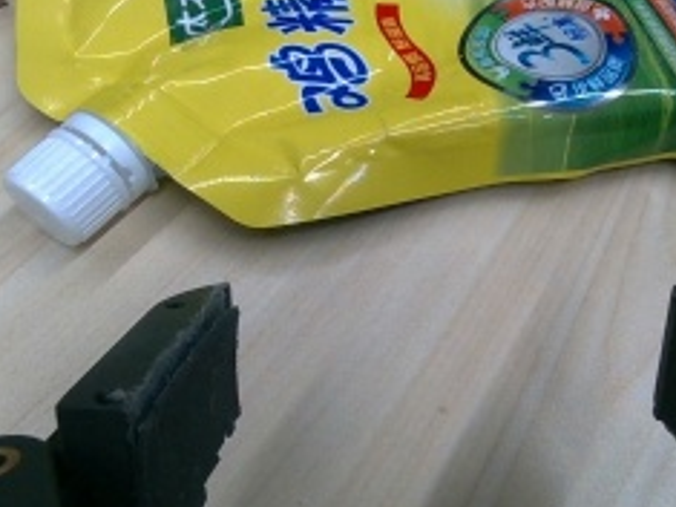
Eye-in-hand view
[request] Between the spot at pixel <487, 171> and the spot at pixel <148, 292>, what's the distance? In millimetres, please. No need to be exact.
[reply] about 80mm
[request] If I'm looking through this camera, how far away is the spot at pixel <453, 136>? In millimetres, please. No need to be exact.
[reply] about 138mm
[request] Checking: how far is the spot at pixel <148, 292> from my camera right now? In millimetres, please. No need to be exact.
[reply] about 135mm
[request] Would the yellow pouch at <418, 70> be farther from the viewpoint than the spot at pixel <303, 499>?
[reply] yes
[request] Estimate how far the white cap at <79, 180> lies from the yellow pouch at <418, 70> in the physical scene. In millimetres, please. No need to be exact.
[reply] about 78mm
[request] distance camera the white cap at <79, 180>
In millimetres, please. No need to be exact.
[reply] about 134mm
[request] What's the depth of the spot at pixel <487, 171> in this frame? In millimetres, please. No need to be exact.
[reply] about 145mm
[request] distance from the spot at pixel <303, 499> to the spot at pixel <389, 404>? In millimetres, please. No need to be exact.
[reply] about 25mm
